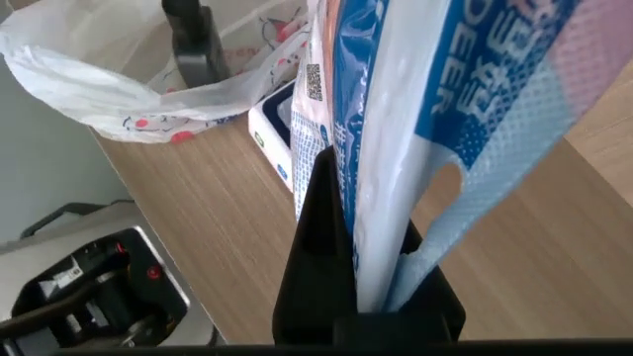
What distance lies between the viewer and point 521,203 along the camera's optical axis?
386mm

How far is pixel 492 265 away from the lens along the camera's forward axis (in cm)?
36.4

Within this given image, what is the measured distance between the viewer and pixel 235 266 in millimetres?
339

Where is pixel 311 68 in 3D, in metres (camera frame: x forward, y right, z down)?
(0.122, -0.002, -0.041)

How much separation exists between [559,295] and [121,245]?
0.89 m

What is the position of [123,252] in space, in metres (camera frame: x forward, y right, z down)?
(0.805, -0.482, 0.192)

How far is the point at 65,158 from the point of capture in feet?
3.46

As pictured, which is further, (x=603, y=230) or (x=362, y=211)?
(x=603, y=230)

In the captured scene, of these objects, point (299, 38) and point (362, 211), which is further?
point (299, 38)

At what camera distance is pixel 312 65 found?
121mm

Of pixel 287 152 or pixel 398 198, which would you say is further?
pixel 287 152

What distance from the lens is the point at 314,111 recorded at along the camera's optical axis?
4.96 inches

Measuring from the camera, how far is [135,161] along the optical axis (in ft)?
1.18

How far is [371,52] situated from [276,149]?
27.3 centimetres

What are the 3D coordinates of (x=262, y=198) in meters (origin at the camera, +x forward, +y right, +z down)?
(0.361, -0.059, 0.024)

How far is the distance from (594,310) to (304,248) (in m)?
0.44

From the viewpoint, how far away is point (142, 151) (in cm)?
36.3

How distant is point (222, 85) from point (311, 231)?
0.849 feet

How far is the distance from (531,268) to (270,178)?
0.32 meters

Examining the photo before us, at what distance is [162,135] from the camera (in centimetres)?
36.0

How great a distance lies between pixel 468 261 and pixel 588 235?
0.16m
